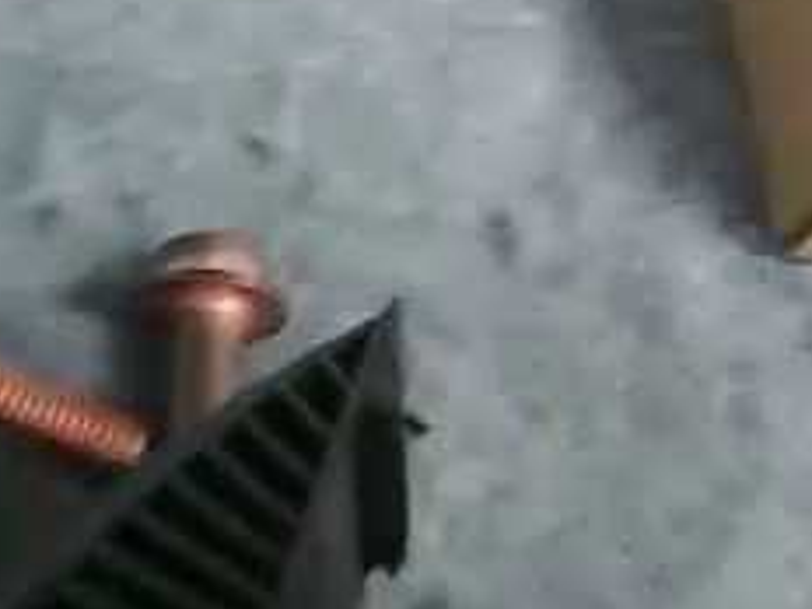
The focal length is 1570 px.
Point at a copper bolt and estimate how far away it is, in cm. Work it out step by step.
Position in the image: (204, 299)
Edges: (149, 342), (285, 306)
Span in pixels = √((285 − 149)² + (342 − 306)²) = 141 px
True span ≈ 1.7 cm
Depth = focal length × true span / span in pixels = 1570 × 1.7 / 141 = 18.9 cm
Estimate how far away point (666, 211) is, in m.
0.25
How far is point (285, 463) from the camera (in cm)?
11.2
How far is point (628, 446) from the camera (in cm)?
21.8
